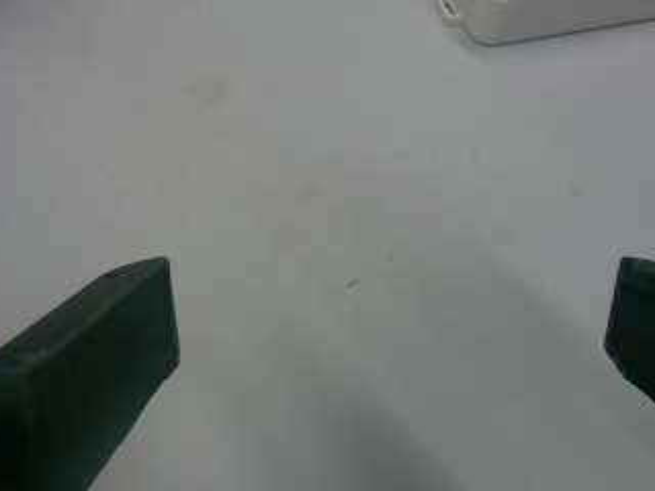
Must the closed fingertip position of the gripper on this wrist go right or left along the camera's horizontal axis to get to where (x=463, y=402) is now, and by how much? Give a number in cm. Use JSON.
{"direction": "right", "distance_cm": 3.4}

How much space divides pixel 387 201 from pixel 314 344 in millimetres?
73

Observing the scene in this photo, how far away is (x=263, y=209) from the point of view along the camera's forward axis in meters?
0.203

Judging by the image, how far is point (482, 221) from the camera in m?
0.194

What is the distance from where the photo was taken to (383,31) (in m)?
0.263

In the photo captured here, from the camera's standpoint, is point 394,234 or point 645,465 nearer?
point 645,465

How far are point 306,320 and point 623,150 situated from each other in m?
0.175

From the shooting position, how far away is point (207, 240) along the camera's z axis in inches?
7.74

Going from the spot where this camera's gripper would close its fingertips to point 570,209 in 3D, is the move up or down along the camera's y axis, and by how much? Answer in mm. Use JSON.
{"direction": "up", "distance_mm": 23}

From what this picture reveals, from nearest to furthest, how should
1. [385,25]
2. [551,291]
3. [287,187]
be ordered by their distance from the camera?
1. [551,291]
2. [287,187]
3. [385,25]

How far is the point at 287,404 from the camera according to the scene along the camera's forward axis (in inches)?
6.33

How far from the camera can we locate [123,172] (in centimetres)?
21.8

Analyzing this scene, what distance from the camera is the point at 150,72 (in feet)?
0.833

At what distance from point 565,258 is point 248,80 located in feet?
0.605

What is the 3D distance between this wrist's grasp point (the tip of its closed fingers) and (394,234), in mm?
83

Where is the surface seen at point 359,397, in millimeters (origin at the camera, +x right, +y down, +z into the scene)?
(12, 55, 160)

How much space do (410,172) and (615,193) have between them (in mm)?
95

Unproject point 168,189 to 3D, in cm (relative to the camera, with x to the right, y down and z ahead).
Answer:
(-7.4, -2.6, 21.2)

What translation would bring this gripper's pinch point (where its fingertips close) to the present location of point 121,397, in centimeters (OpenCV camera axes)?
(-4.9, 1.9, -3.6)

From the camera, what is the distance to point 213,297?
7.22 inches

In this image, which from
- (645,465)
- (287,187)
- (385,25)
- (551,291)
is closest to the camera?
(645,465)

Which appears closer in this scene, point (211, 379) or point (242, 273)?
point (211, 379)

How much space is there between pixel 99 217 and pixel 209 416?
0.347 feet

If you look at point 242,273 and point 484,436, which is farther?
point 242,273

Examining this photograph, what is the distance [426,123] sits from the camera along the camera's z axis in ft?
0.735

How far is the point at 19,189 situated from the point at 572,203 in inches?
10.14

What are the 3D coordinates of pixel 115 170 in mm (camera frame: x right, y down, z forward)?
(-102, -36, 219)
